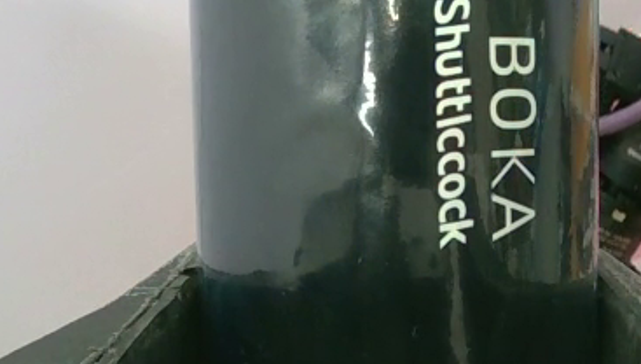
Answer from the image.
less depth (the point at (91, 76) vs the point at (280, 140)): point at (280, 140)
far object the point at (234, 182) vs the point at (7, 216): point at (7, 216)
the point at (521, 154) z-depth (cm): 9.9
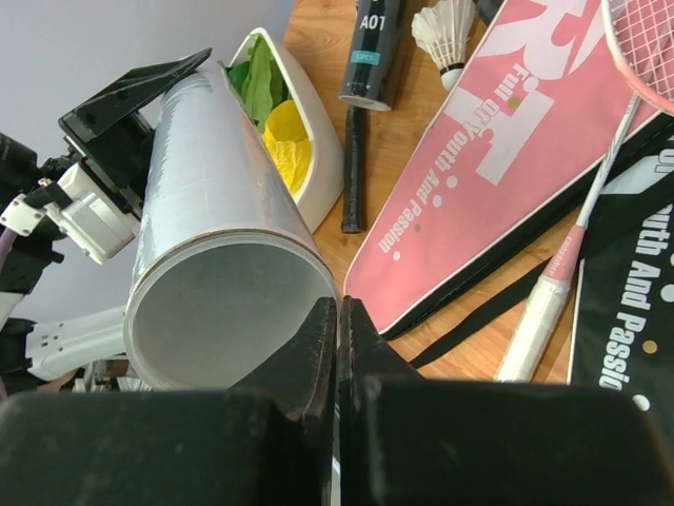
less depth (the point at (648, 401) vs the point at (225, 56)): point at (648, 401)
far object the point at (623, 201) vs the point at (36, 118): point at (36, 118)
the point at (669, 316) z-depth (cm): 30.0
